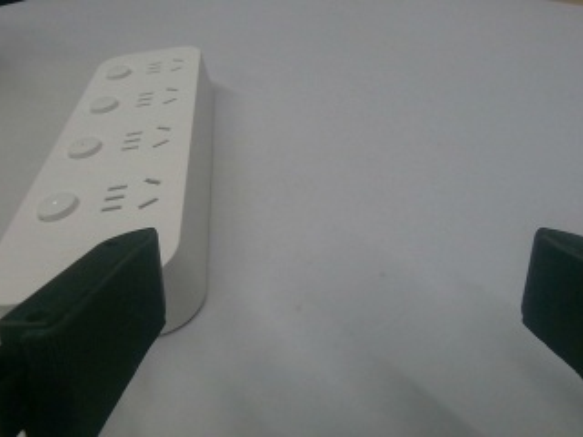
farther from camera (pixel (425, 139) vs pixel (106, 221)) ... pixel (425, 139)
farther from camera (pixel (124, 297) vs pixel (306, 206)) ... pixel (306, 206)
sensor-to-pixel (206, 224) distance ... 18.1cm
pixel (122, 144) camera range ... 18.7cm
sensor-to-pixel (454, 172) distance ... 20.1cm
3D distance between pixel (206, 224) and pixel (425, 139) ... 13.2cm
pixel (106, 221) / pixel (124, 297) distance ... 8.5cm
